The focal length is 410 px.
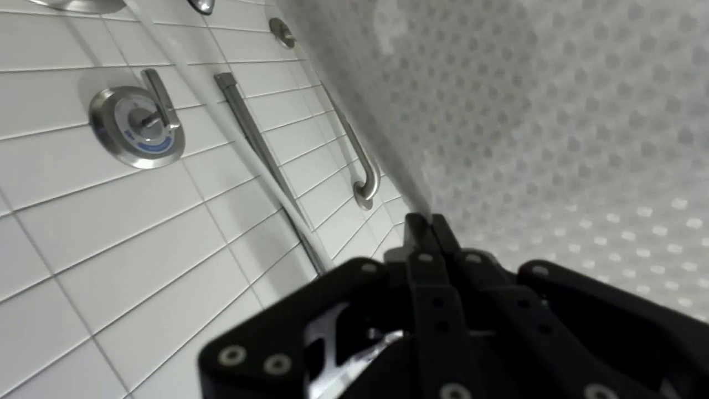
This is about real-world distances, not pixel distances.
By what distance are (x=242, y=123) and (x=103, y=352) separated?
43.8cm

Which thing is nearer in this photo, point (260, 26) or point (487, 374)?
point (487, 374)

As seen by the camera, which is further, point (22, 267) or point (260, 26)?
point (260, 26)

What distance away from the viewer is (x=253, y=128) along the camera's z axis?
72.9 centimetres

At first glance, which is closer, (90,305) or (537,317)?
(537,317)

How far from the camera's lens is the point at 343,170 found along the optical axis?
3.245 ft

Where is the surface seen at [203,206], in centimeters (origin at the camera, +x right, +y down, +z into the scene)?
(-21.4, 0.9, 57.2)

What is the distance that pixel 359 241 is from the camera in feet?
3.064

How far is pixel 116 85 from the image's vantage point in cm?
52.7

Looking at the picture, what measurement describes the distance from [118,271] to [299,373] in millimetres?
434

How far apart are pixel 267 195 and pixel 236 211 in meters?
0.083

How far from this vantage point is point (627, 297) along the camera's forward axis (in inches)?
4.25

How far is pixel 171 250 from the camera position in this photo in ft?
1.650

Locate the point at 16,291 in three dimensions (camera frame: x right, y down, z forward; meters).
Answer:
(-0.302, 0.081, 0.363)

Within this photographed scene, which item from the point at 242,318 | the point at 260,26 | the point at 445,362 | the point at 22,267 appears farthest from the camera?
the point at 260,26

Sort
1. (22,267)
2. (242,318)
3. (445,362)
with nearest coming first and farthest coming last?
1. (445,362)
2. (22,267)
3. (242,318)

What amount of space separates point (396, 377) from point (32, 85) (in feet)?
1.743

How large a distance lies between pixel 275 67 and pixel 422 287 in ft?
2.864

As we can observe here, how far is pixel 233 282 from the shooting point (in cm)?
56.4

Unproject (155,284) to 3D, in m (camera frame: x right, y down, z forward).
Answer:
(-0.231, 0.098, 0.469)

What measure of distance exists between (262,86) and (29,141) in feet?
1.545

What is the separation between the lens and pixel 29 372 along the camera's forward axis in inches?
13.80

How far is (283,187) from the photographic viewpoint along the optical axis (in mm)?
739
